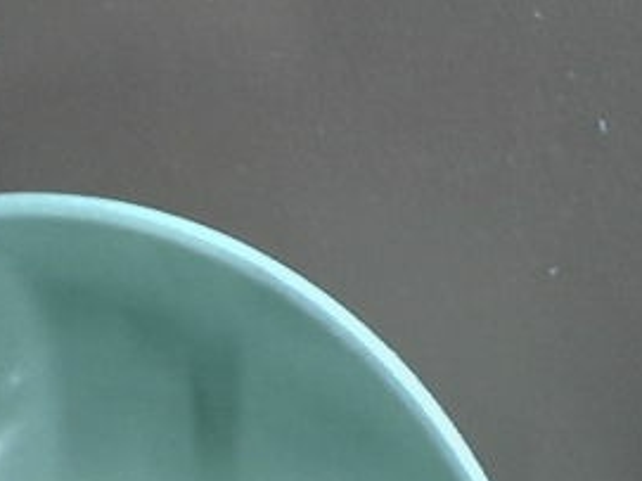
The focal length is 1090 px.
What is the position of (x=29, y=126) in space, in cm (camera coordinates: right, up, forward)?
(-5.4, 2.1, 20.4)

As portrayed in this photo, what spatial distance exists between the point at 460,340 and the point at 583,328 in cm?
2.1

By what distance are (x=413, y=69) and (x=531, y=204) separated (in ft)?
0.10

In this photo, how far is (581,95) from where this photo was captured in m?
0.18

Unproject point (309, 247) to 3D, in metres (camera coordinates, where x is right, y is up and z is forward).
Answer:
(-0.002, -0.001, 0.193)

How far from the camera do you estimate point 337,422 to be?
190 mm

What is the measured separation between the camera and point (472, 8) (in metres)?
0.18

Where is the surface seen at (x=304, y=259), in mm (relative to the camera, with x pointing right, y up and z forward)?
(-3, -3, 193)

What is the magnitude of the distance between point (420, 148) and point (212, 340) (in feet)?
0.16

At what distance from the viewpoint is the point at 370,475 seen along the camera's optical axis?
0.19m

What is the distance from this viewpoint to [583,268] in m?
0.18

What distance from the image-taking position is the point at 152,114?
0.20 meters

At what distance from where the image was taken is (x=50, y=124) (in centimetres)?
20.3

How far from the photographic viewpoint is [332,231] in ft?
0.63

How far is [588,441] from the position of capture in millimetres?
184

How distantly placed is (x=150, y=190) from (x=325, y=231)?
33 millimetres

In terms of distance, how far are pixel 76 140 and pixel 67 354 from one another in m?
0.04

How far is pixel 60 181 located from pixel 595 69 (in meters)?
0.10
